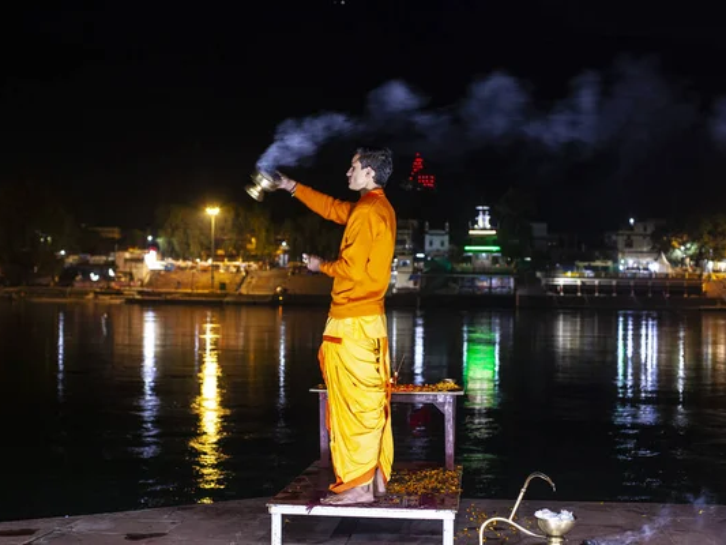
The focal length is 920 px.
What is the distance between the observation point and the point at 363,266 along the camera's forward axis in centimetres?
706

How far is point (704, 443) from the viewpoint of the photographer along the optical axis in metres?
14.9

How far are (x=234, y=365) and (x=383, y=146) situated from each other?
1922 centimetres

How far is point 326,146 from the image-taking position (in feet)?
31.5

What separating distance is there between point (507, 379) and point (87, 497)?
14.3 metres

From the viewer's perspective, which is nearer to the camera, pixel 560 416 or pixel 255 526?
pixel 255 526

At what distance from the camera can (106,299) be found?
72.5 m

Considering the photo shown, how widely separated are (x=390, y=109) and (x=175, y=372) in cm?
1598

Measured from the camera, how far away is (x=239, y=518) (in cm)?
795

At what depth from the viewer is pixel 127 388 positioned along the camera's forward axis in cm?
2100

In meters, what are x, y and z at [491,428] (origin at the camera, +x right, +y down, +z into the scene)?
(2.25, 2.74, 16.26)

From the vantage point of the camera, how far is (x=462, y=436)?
50.5 ft

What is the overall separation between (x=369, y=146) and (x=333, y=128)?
5.68 ft

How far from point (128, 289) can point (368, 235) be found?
245 ft

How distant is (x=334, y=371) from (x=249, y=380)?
52.2 feet

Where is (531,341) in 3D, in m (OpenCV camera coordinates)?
(6.86, 2.79, 37.52)

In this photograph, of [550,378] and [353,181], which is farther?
[550,378]

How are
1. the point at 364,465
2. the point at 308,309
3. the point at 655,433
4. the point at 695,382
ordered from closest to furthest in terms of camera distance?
the point at 364,465 < the point at 655,433 < the point at 695,382 < the point at 308,309

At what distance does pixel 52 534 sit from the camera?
7.35 metres

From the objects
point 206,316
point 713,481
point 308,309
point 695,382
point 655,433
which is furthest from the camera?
point 308,309

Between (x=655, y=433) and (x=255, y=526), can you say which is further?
(x=655, y=433)

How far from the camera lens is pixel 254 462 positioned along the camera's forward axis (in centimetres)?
1313

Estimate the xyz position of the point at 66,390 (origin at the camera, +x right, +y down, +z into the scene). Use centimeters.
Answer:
(-667, 265, 2074)
